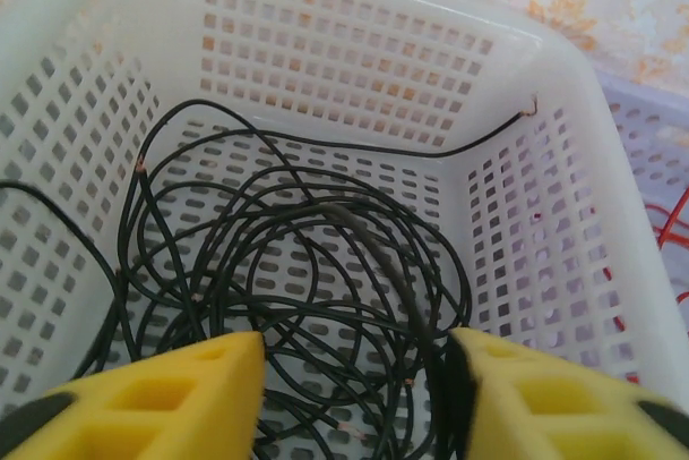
| axial distance tip to the white basket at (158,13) | 18.1 centimetres |
| the white basket horizontal side vs hand | left |
| Gripper-view vertical move to the white basket | up |
